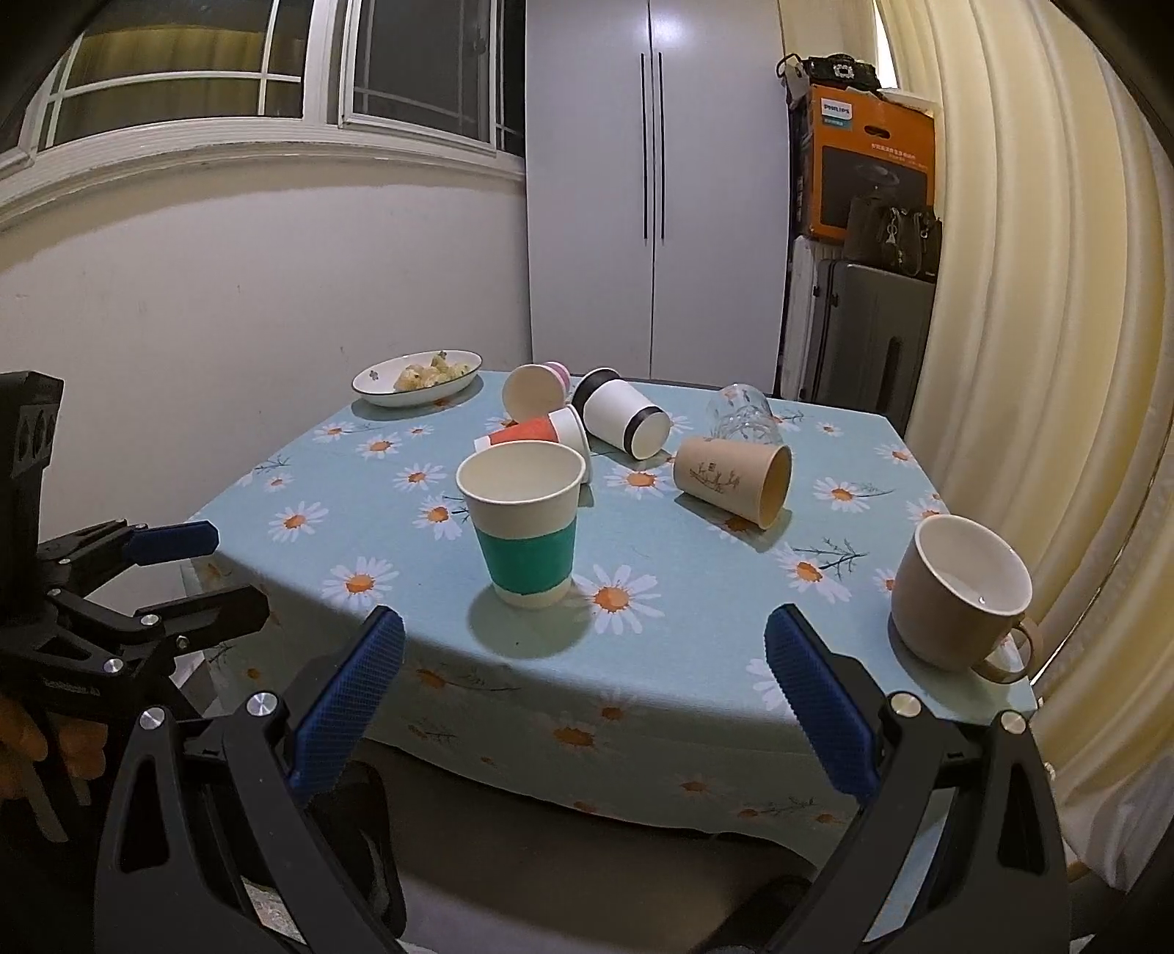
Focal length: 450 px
Query: For someone facing the camera, would it be right to tell them the green-banded paper cup seen at (540, 475) is on their right compared to the tan cup seen at (743, 478)?
Result: yes
Query: In a horizontally flipped copy of this photo, which side of the green-banded paper cup seen at (540, 475) would the tan cup seen at (743, 478) be on: left or right?
Result: left
